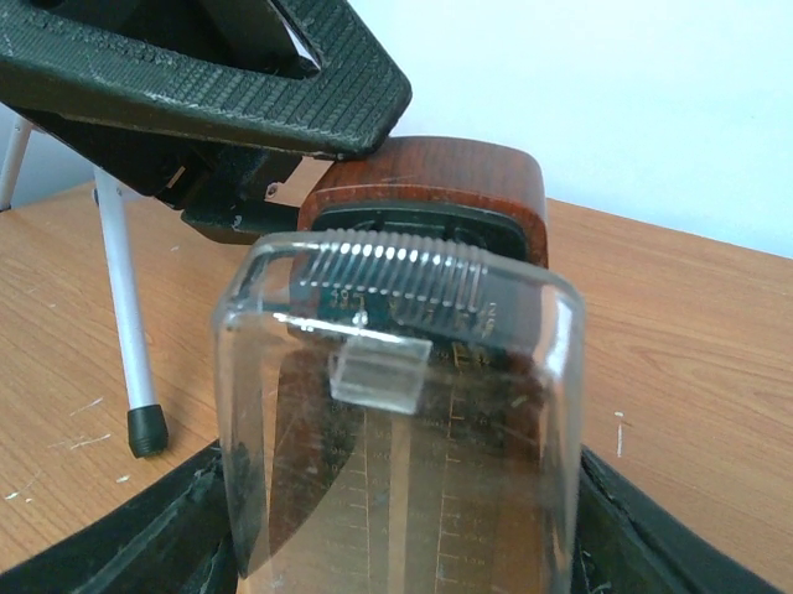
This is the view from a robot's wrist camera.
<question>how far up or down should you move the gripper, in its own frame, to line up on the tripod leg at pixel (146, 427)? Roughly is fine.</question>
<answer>down: 11 centimetres</answer>
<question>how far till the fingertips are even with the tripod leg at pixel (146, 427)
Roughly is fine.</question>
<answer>approx. 12 centimetres</answer>
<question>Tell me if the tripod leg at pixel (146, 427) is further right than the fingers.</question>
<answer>no</answer>
